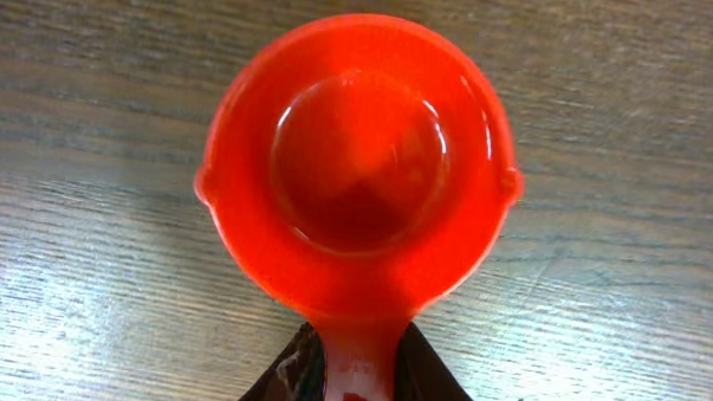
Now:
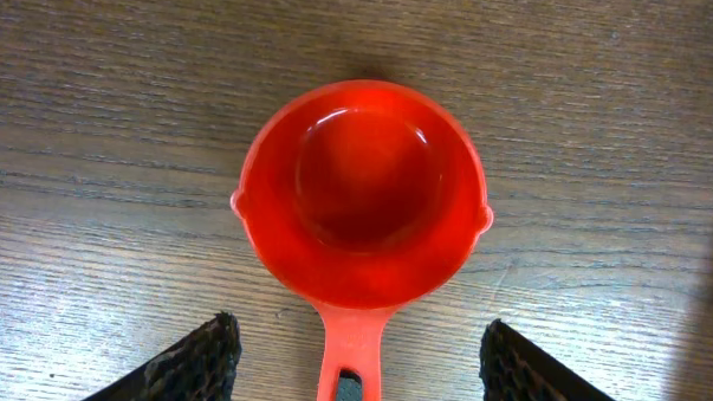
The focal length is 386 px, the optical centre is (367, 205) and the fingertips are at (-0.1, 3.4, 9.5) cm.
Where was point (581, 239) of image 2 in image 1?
[638, 229]
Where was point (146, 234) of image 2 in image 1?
[117, 194]
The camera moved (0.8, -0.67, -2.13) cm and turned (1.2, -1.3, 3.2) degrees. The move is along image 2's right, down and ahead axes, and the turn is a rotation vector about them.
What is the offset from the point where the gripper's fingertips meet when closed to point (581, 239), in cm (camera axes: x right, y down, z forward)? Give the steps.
Match in image 1: (638, 229)
Lens distortion: small
With the camera's turn undone = (638, 229) rotated by (-1.2, 1.3, -3.2) degrees = (653, 222)
Shift in x = 653 - 581 = 72 px
Pixels from centre = 653 - 367 = 286 px
Depth = (focal length · move right - pixels from centre · move ahead) / shift = (386 · 0.8 - 286 · (-2.13)) / 72 = (308.8 - (-609.18)) / 72 = 917.98 / 72 = 12.7 cm
Right of the camera = (x - centre x) · depth / focal length = (581 - 367) · 12.7 / 386 = 7.0 cm
Down from the camera = (y - centre y) · depth / focal length = (239 - 205) · 12.7 / 386 = 1.1 cm
Offset = (right, down, depth) - fingertips = (7.0, 1.1, 12.7) - (-0.1, 3.4, 9.5) = (7.1, -2.3, 3.2) cm
Between the fingers? no
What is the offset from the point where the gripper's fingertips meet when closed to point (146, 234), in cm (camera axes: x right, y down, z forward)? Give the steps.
Match in image 1: (117, 194)
Lens distortion: small
With the camera's turn undone = (117, 194) rotated by (-1.2, 1.3, -3.2) degrees = (129, 216)
Shift in y = 216 - 234 = -18 px
Pixels from centre = 216 - 205 = 11 px
Depth = (focal length · move down - pixels from centre · move ahead) / shift = (386 · (-0.67) - 11 · (-2.13)) / (-18) = (-258.62 - (-23.43)) / (-18) = -235.19 / (-18) = 13.1 cm
Right of the camera = (x - centre x) · depth / focal length = (146 - 367) · 13.1 / 386 = -7.5 cm
Down from the camera = (y - centre y) · depth / focal length = (234 - 205) · 13.1 / 386 = 1.0 cm
Offset = (right, down, depth) - fingertips = (-7.5, 1.0, 13.1) - (-0.1, 3.4, 9.5) = (-7.4, -2.4, 3.6) cm
Between the fingers? no
